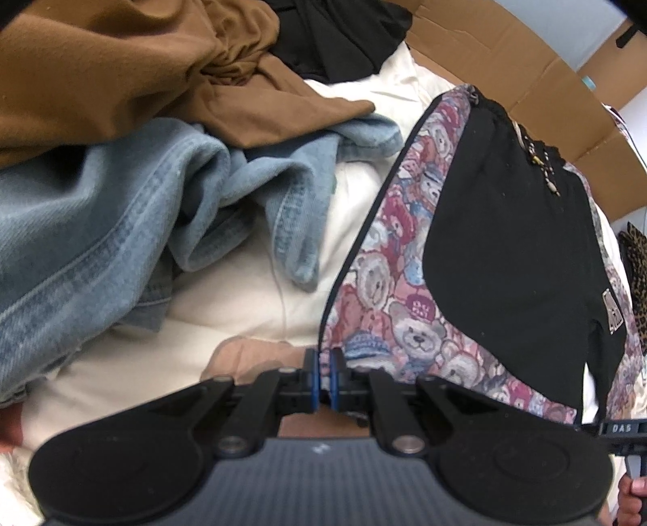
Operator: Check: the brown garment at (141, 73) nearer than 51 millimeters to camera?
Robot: No
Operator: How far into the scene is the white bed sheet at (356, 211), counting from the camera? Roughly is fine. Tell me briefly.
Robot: Looks like 203 millimeters.
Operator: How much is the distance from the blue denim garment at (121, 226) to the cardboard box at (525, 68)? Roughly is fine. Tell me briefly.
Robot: roughly 765 millimeters
